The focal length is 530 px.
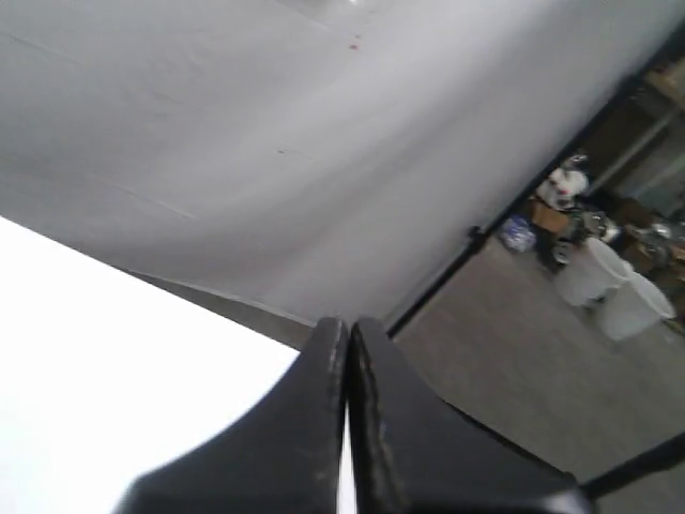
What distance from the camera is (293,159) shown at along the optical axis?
1095mm

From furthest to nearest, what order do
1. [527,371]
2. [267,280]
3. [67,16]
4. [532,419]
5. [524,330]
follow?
1. [524,330]
2. [527,371]
3. [532,419]
4. [267,280]
5. [67,16]

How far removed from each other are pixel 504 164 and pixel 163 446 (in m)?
0.848

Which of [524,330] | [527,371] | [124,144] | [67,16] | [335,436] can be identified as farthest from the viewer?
[524,330]

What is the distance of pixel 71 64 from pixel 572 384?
2.314 metres

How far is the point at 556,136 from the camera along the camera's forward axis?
3.388ft

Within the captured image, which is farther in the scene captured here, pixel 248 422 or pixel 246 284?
pixel 246 284

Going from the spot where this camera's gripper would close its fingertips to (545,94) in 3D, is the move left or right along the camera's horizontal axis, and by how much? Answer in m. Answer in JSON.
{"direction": "right", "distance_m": 0.375}

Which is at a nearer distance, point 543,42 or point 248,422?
point 248,422

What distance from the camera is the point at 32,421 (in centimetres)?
39.8

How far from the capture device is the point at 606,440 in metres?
2.244

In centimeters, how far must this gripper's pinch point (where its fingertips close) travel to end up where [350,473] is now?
45.2

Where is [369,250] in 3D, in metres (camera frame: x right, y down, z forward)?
(0.064, 0.035, 1.214)

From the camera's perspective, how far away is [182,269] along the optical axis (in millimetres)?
1255

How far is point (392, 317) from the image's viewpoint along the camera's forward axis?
4.474 feet

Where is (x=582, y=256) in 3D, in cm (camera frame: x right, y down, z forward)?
(133.0, 11.9, 293.5)

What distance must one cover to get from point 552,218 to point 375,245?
7.762 feet

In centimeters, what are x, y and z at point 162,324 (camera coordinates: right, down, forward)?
(-17.6, 8.8, 51.8)

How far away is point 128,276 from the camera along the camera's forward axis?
0.530 m

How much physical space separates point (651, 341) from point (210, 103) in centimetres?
331.8

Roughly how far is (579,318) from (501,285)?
615 mm

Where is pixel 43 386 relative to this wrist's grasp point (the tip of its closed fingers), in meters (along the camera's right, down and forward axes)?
(-0.236, 0.085, 0.299)

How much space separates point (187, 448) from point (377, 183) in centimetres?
75.6

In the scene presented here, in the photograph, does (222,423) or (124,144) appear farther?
(124,144)

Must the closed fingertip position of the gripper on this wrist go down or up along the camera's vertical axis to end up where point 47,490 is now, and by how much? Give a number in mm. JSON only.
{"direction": "down", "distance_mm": 146}

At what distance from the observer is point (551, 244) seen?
3.246 m

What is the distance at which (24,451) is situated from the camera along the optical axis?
1.253ft
